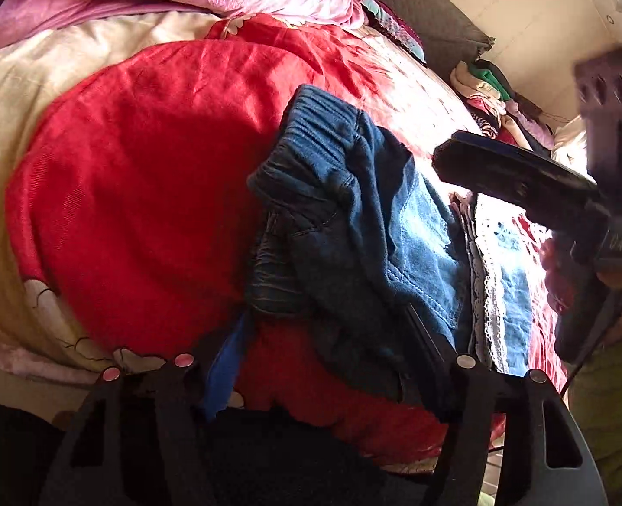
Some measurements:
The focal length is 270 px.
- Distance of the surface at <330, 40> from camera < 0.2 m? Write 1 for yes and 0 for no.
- 0
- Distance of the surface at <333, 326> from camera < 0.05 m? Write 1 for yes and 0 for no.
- 0
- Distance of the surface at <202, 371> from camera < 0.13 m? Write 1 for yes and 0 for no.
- 1
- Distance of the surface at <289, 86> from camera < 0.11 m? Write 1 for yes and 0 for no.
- 0
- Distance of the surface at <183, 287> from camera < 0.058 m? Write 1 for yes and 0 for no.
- 0
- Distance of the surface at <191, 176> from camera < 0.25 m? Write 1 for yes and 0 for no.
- 1
